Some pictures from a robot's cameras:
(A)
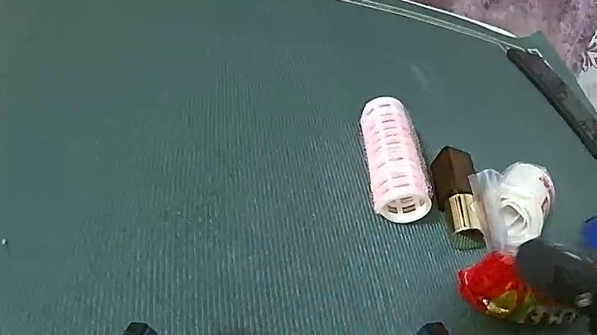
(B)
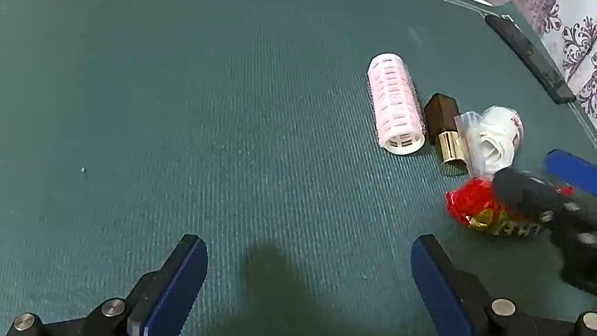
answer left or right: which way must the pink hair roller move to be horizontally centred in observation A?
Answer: Left.
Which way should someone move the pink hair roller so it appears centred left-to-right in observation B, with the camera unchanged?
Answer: Left.
